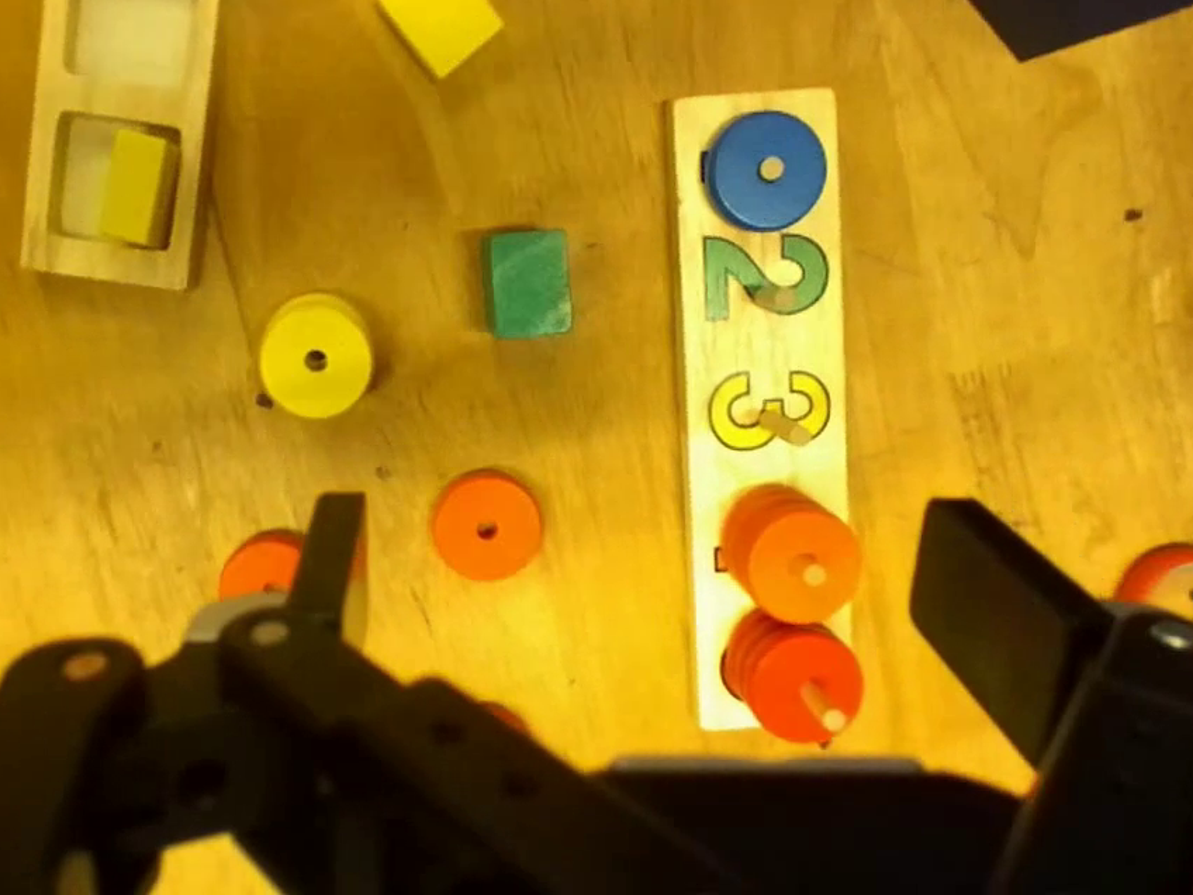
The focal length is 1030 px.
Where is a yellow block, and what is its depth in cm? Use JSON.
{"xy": [439, 10], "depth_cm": 32.4}
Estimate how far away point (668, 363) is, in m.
0.352
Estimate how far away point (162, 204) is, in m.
0.317
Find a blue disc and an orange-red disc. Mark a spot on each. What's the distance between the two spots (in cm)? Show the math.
Blue disc: pixel (764, 196), depth ≈ 32.5 cm
Orange-red disc: pixel (488, 517), depth ≈ 34.6 cm
Difference in the image plane ≈ 13.5 cm
Depth difference = 34.6 − 32.5 = 2.1 cm
Distance = √(difference in the image plane² + depth difference²) = √(13.5² + 2.1²) = 13.7 cm
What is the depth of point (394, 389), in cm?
35.0
